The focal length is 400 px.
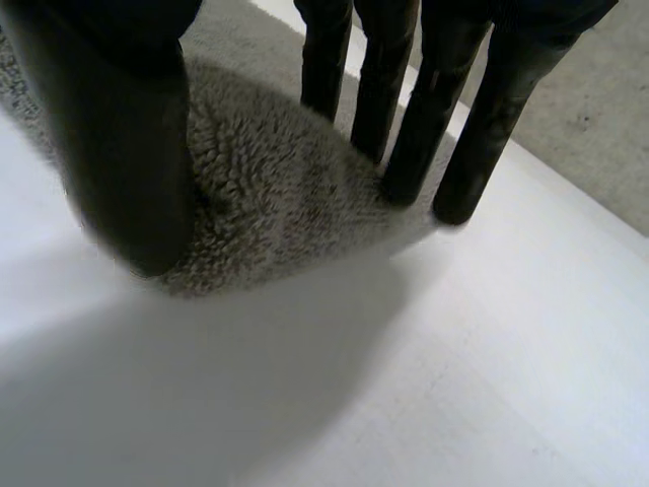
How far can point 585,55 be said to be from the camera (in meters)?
0.538

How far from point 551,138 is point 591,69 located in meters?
0.099

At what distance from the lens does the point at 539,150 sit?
0.598 meters

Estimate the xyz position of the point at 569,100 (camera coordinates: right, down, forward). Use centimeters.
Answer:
(35.2, -19.7, 56.1)

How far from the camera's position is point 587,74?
1.777ft

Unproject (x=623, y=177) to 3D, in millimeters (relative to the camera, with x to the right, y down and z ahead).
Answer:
(418, -87, 547)

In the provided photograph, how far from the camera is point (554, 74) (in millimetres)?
564

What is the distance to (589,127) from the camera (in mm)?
555

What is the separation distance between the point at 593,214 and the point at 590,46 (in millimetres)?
230

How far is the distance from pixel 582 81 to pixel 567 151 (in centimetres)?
9.5

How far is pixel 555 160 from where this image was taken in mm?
590

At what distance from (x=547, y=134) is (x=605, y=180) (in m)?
0.103

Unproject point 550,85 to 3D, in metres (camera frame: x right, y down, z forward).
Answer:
(0.330, -0.223, 0.570)

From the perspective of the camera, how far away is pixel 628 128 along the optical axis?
0.531 meters

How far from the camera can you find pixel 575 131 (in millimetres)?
566

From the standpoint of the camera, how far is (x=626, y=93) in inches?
20.61
